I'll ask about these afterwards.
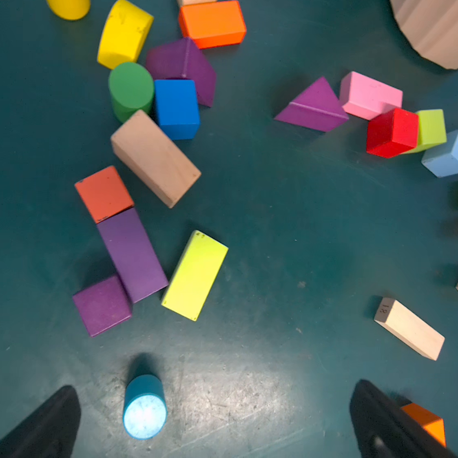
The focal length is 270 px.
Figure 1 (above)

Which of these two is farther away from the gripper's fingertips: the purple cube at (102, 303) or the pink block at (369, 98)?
The pink block
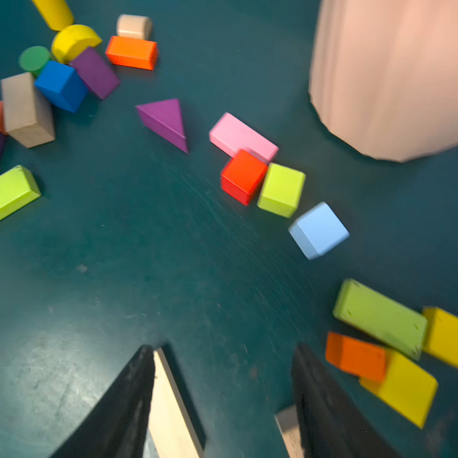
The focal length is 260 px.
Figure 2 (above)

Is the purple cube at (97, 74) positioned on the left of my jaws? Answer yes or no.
Yes
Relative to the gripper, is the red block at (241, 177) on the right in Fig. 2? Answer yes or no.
Yes
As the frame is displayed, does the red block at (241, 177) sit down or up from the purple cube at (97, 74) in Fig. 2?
Down
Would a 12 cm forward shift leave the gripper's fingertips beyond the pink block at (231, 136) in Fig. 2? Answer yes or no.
No
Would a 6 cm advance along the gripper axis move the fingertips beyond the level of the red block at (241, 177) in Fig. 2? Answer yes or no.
No
